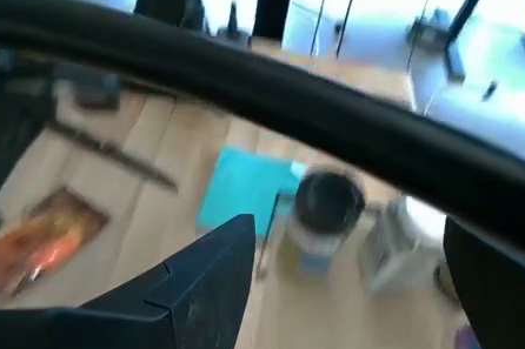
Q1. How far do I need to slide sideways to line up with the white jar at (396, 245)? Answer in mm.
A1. The left-right offset of the white jar at (396, 245) with respect to the end effector is 45 mm right.

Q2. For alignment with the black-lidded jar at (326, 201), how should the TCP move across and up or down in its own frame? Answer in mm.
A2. To center the black-lidded jar at (326, 201) on the tool axis, the gripper moves 3 mm left and 49 mm down.

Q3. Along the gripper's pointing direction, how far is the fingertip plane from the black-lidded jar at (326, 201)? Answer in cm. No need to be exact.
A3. Counting only the direction the gripper points, the black-lidded jar at (326, 201) is ahead of the jaw tips by 12 cm.

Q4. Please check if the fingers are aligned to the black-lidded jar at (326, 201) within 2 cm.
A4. nope

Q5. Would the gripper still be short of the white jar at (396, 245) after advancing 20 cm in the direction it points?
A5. nope

